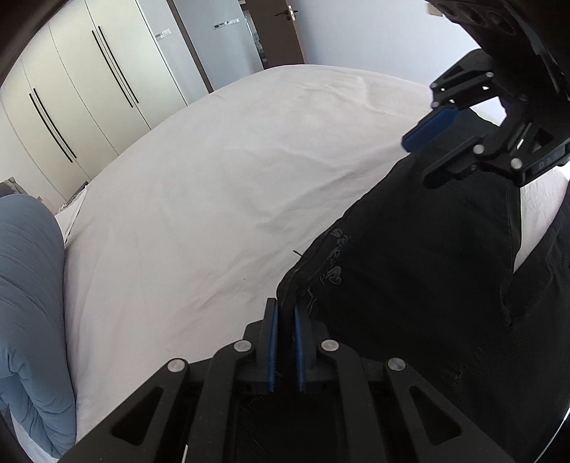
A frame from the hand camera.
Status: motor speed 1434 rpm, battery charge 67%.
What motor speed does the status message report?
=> The reported motor speed is 1434 rpm.
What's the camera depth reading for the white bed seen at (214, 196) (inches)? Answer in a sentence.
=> The depth is 13.4 in.
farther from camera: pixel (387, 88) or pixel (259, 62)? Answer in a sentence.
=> Pixel (259, 62) is further away.
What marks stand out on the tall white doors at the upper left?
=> long, thin black vertical strips
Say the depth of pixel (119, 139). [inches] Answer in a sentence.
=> That's 69.3 in.
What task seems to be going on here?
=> The gripper seems to be handling a dark cloth, perhaps to fold or spread it.
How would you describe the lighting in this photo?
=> bright, soft indoor light
